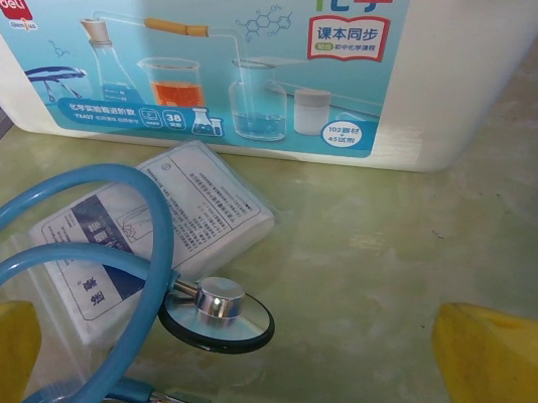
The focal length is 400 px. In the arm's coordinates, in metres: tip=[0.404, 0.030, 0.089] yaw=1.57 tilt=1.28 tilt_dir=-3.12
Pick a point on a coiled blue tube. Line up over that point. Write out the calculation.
Coiled blue tube: at (87, 398)
Going straight down, the gripper lands at: (249, 391)
Offset right in the image ≈ -0.053 m
Offset up in the image ≈ -0.009 m
Image right, in the arm's axes = (cos(yaw), sin(yaw)) = (cos(1.57), sin(1.57)) = (0.001, 1.000)
Image up, in the arm's axes = (-sin(yaw), cos(yaw)) = (-1.000, 0.001)
Move = offset right * image right + offset up * image up = -0.053 * (0.001, 1.000) + (-0.009) * (-1.000, 0.001) = (0.009, -0.053) m
New position = tip + move = (0.404, 0.030) + (0.009, -0.053) = (0.413, -0.023) m
Distance to move = sqrt(0.009^2 + (-0.053)^2) = 0.054 m
Lined up before moving (within 0.02 m)? 0.054 >= 0.02, so no
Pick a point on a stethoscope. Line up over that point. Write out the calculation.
Stethoscope: at (211, 314)
Going straight down, the gripper lands at: (249, 391)
Offset right in the image ≈ -0.013 m
Offset up in the image ≈ 0.020 m
Image right, in the arm's axes = (cos(yaw), sin(yaw)) = (cos(1.57), sin(1.57)) = (0.001, 1.000)
Image up, in the arm's axes = (-sin(yaw), cos(yaw)) = (-1.000, 0.001)
Move = offset right * image right + offset up * image up = -0.013 * (0.001, 1.000) + 0.020 * (-1.000, 0.001) = (-0.020, -0.013) m
New position = tip + move = (0.404, 0.030) + (-0.020, -0.013) = (0.384, 0.017) m
Distance to move = sqrt((-0.020)^2 + (-0.013)^2) = 0.024 m
Lined up before moving (within 0.02 m)? 0.024 >= 0.02, so no
